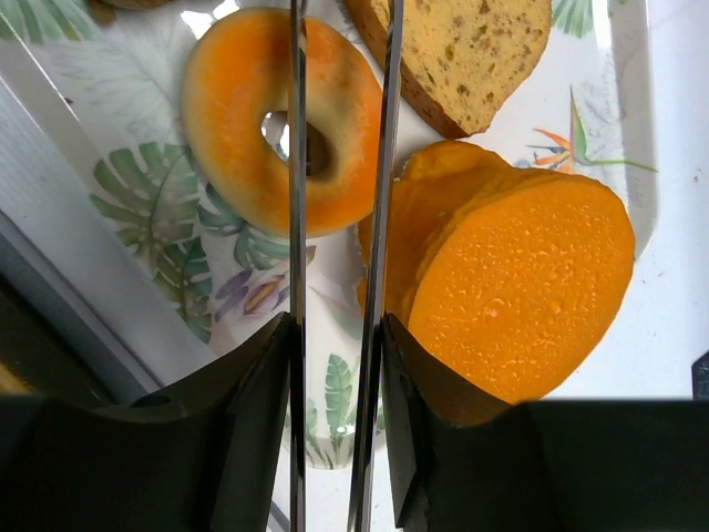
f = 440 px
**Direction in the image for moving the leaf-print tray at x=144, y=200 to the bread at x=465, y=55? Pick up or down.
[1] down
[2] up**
2

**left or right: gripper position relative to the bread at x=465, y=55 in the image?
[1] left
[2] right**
1

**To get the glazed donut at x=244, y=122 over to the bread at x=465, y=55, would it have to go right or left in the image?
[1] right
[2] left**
1

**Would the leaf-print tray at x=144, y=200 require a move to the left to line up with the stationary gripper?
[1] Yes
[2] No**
2

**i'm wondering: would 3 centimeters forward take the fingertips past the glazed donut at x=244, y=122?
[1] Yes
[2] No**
2

